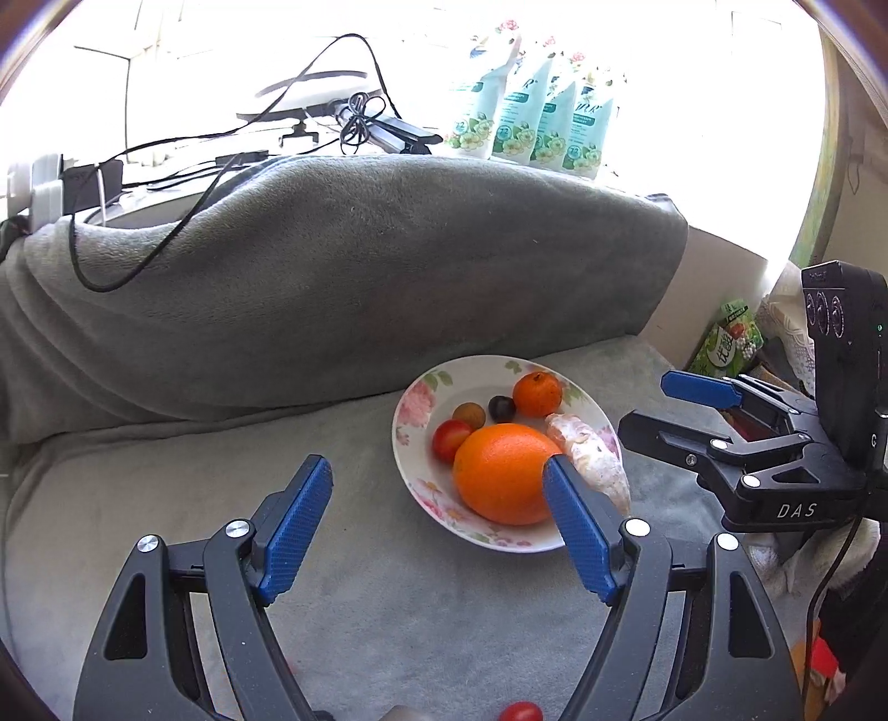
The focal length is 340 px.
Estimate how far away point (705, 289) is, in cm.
47.9
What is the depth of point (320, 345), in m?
0.233
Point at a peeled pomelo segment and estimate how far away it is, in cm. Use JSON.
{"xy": [588, 460], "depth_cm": 19.1}
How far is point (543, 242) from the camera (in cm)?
26.5
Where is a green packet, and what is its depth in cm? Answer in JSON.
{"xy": [727, 338], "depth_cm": 54.2}
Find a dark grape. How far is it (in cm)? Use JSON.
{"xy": [501, 407], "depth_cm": 27.8}
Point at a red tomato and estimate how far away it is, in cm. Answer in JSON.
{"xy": [450, 438], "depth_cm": 23.7}
